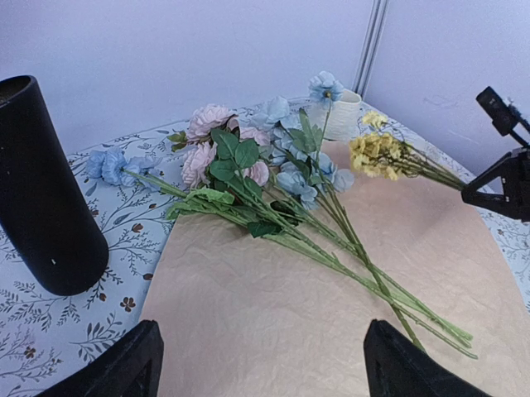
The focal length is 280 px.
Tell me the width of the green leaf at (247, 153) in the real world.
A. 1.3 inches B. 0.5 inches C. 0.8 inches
A.
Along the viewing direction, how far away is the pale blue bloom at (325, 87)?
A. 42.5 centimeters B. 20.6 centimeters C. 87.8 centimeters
A.
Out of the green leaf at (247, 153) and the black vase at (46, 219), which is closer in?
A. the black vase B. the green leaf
A.
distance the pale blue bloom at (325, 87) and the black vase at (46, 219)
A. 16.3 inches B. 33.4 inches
A.
